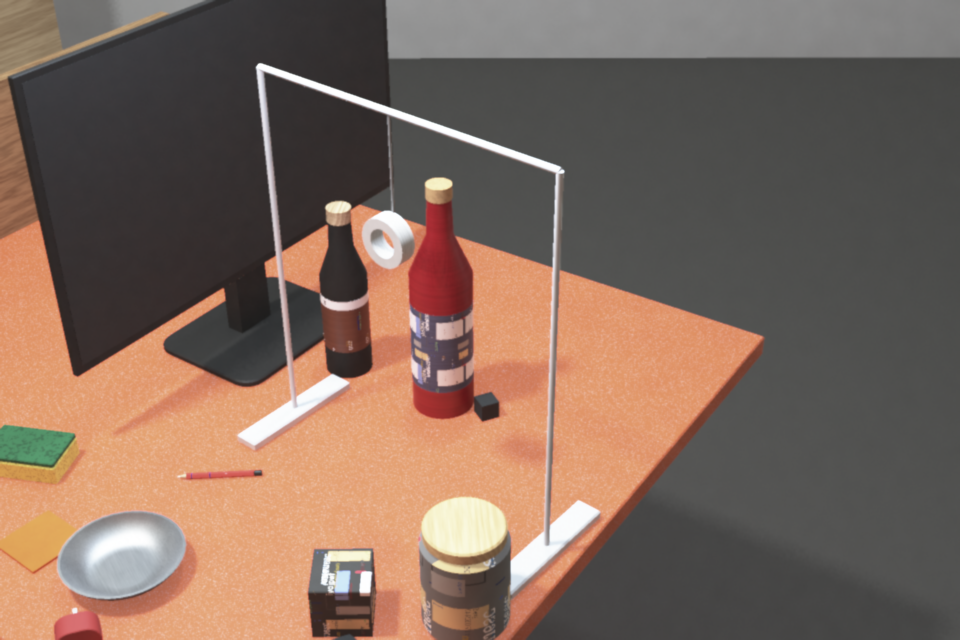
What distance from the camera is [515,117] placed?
4.122 meters

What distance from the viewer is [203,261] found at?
1550 mm

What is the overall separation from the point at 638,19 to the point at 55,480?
346.3cm

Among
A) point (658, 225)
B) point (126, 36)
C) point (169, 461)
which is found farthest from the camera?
point (658, 225)

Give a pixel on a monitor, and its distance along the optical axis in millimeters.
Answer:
(194, 173), 1488 millimeters

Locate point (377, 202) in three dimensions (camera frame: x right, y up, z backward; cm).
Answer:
(-29.6, 33.9, -362.6)

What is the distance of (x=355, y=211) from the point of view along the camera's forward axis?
1.979 metres

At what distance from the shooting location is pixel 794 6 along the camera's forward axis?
4.454 metres

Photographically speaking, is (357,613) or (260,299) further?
(260,299)

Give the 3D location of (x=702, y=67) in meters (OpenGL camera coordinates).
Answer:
(0.794, 0.901, -4.481)

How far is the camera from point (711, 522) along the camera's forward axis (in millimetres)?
2491

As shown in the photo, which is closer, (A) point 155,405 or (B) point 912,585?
(A) point 155,405

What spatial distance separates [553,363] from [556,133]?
9.499 ft

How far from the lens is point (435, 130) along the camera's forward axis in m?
1.164

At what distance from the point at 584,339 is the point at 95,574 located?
27.42 inches

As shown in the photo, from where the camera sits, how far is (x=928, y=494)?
100.76 inches

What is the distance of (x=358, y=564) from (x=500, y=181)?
8.501ft

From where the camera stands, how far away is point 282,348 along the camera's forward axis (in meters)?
1.643

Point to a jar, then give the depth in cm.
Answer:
(465, 570), 116.7 cm
